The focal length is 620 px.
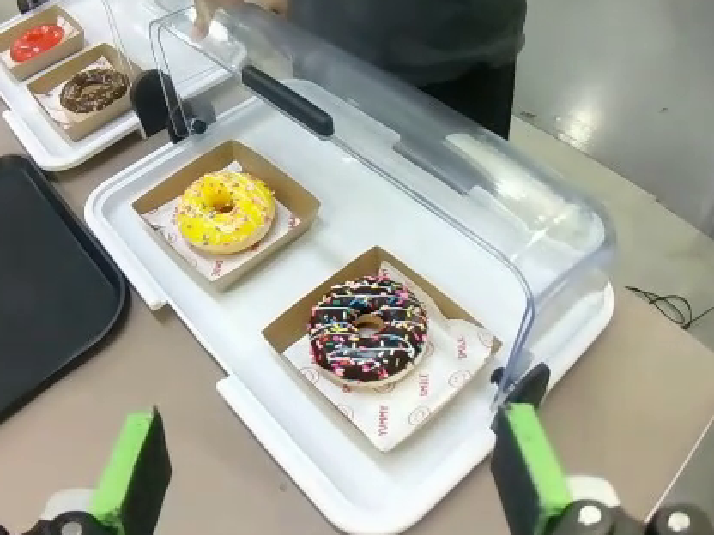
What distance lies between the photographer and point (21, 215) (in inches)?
24.47

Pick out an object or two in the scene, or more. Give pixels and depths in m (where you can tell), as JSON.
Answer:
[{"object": "clear domed lid", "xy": [445, 175]}, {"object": "white case", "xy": [340, 467], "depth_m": 0.433}]

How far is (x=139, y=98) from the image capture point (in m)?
0.653

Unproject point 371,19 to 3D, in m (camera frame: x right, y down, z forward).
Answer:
(0.020, -0.287, 0.680)

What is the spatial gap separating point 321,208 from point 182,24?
0.723 ft

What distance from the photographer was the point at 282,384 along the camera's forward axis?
0.482m

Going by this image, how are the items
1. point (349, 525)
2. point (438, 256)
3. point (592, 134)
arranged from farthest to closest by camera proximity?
point (592, 134)
point (438, 256)
point (349, 525)

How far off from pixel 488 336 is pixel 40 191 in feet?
1.685

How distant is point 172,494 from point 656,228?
1.509m

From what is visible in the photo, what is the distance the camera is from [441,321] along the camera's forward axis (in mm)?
488

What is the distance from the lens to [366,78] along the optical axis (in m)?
0.447

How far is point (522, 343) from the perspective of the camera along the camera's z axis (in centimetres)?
36.0

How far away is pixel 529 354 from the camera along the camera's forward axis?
0.383 metres

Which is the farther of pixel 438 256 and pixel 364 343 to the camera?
pixel 438 256

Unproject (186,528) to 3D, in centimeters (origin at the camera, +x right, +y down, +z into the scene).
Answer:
(-12.3, 19.6, 41.9)

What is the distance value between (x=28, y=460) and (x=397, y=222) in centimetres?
39.9

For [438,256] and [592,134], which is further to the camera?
[592,134]

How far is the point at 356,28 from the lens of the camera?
0.698 m
